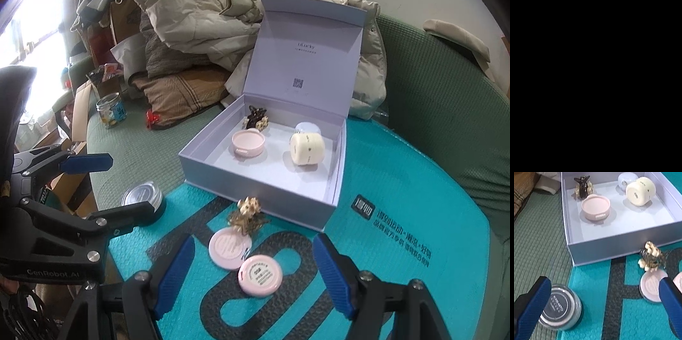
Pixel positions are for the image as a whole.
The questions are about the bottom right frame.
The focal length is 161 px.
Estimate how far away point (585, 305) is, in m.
0.216
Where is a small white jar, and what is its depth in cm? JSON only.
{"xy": [625, 179], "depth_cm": 34.8}
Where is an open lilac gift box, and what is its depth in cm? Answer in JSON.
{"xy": [631, 245], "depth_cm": 25.2}
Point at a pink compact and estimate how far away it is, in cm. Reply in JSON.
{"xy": [595, 208], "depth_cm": 31.2}
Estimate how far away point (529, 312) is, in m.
0.075
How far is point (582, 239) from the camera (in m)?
0.288
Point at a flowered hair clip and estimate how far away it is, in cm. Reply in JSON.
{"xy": [650, 260], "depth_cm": 22.1}
